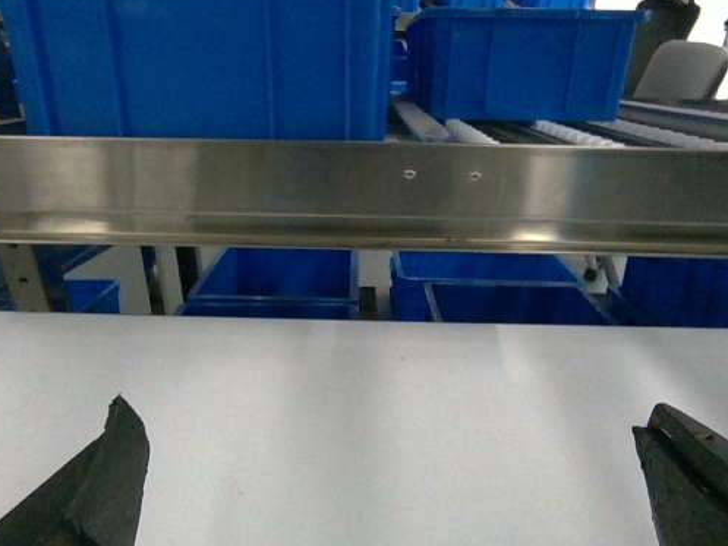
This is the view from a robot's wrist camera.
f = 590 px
Please tell me whether the spot at pixel (569, 294) or the white tabletop seen at (375, 420) is farther from the camera. -> spot at pixel (569, 294)
Estimate the distance between the camera and the larger blue bin seen at (185, 40). In inches, please. -> 19.8
I want the one farther from the camera, the spot at pixel (697, 87) or the spot at pixel (238, 65). -> spot at pixel (697, 87)
Which is the more distant of the spot at pixel (116, 359) and the spot at pixel (315, 470)? -> spot at pixel (116, 359)
What's the depth to the spot at pixel (374, 191) in inches? -> 21.0
What's the depth to the spot at pixel (10, 212) in inches? -> 22.4
Estimate the real-world distance between the larger blue bin seen at (185, 40) and the spot at pixel (569, 294). In inches, please. -> 37.2
